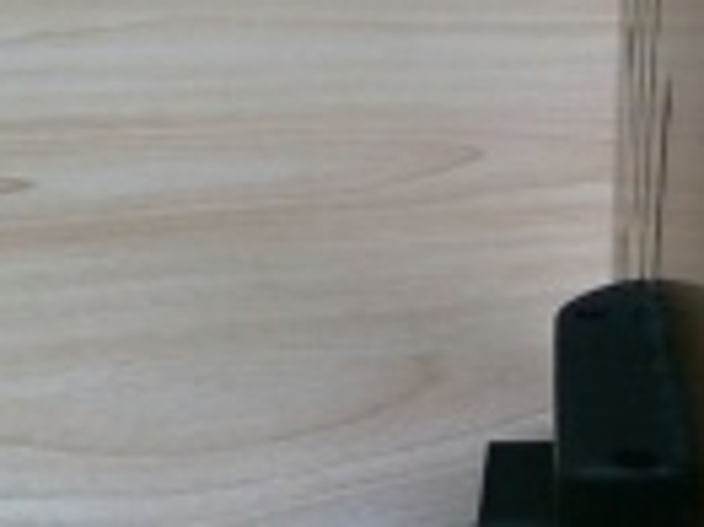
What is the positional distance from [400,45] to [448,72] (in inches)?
0.58

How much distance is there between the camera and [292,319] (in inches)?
9.31

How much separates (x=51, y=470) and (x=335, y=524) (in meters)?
0.049

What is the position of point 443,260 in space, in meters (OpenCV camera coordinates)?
(0.020, 0.000, 0.251)

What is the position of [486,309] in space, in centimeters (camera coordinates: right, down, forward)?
(2.9, 1.0, 24.2)

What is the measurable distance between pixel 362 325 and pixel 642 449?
15.9 centimetres

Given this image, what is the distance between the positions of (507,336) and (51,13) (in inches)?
5.45

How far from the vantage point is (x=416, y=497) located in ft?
0.690

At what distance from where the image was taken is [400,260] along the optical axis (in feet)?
0.821

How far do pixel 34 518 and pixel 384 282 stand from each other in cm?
8.2

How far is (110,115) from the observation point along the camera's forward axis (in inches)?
10.75

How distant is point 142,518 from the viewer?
20.5 cm

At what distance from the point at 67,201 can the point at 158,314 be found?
0.036m

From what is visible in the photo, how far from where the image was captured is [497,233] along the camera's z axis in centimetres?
25.7

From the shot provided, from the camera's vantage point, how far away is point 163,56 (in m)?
0.290

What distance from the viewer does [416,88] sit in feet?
0.950

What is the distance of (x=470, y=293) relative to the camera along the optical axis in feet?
0.804

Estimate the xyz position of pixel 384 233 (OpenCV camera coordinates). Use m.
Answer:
(0.008, -0.006, 0.255)
